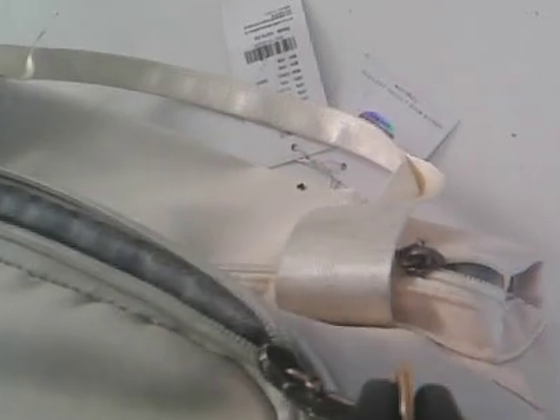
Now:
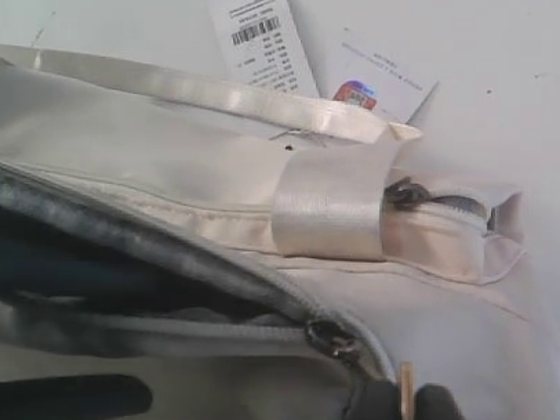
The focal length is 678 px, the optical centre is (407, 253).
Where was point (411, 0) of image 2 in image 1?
[437, 31]
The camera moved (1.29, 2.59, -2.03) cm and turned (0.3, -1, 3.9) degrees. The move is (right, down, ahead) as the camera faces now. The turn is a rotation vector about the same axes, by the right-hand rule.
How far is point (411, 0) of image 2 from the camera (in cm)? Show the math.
Match in image 1: (437, 31)
Lens distortion: small
Without the rotation = (437, 31) rotated by (-0.3, 1, -3.9) degrees = (434, 33)
Shift in y = 33 - 0 = 33 px
Pixels from centre = 33 - 253 = -220 px
Depth = (focal length * move down - pixels from centre * move ahead) / shift = (678 * 2.59 - (-220) * (-2.03)) / 33 = (1756.02 - 446.6) / 33 = 1309.42 / 33 = 39.7 cm
